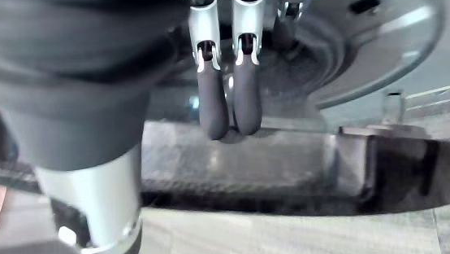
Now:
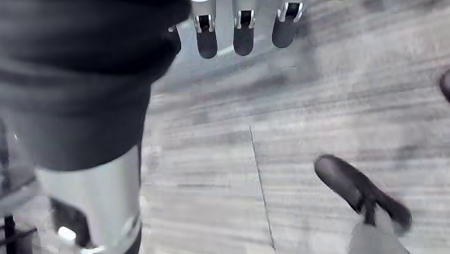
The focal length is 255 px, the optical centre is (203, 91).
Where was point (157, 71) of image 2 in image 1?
on the gripper
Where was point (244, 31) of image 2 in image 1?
moved
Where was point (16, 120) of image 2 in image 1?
on the gripper
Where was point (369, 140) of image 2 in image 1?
out of view
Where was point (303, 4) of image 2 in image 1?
on the gripper
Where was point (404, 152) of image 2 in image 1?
out of view
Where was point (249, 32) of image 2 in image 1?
moved
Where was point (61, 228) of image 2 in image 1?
on the gripper
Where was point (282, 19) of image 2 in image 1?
on the gripper
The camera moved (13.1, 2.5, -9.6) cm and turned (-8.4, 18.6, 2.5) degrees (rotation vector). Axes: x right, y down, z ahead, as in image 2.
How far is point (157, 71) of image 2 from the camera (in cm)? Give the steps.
Match in image 1: it moves with the camera, so can't triangulate
Depth ≈ 6.9 cm
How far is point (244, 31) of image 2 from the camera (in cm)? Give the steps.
Match in image 1: it moved, so can't triangulate
Depth ≈ 17.2 cm
